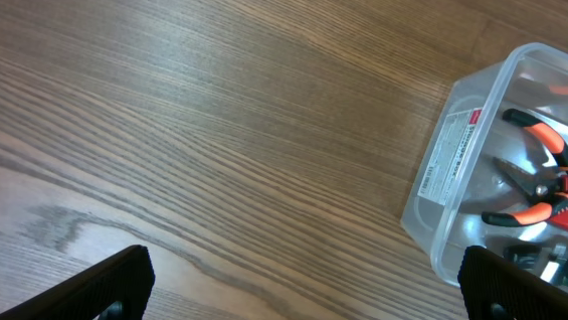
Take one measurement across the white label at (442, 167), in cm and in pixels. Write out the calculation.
Real size ≈ 7.6 cm
Edge pixels: (431, 199), (464, 111)
Size in pixels = √((464 − 431)² + (199 − 111)²) = 94 px
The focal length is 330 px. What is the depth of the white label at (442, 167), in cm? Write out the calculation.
Depth = focal length × real size ÷ size in pixels = 330 × 7.6 ÷ 94 = 26.7 cm
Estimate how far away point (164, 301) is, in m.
0.31
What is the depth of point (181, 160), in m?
0.31
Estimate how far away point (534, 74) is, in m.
0.30
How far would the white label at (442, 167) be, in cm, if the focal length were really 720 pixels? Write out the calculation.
Depth = focal length × real size ÷ size in pixels = 720 × 7.6 ÷ 94 = 58.2 cm
